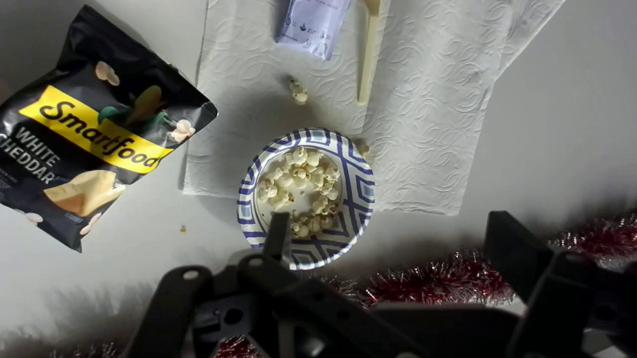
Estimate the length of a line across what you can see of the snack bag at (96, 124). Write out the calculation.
Real size: about 14.8 cm
Endpoints: (22, 212), (155, 54)
Apparent size = sqrt((155 - 22)^2 + (212 - 54)^2) = 207 px
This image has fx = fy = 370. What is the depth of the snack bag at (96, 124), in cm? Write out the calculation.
Depth = focal length * real size / apparent size = 370 * 14.8 / 207 = 26.5 cm
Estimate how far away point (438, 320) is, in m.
0.09
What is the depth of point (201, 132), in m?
0.34
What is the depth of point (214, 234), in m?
0.37
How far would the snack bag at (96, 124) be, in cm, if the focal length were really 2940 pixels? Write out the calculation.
Depth = focal length * real size / apparent size = 2940 * 14.8 / 207 = 210.2 cm
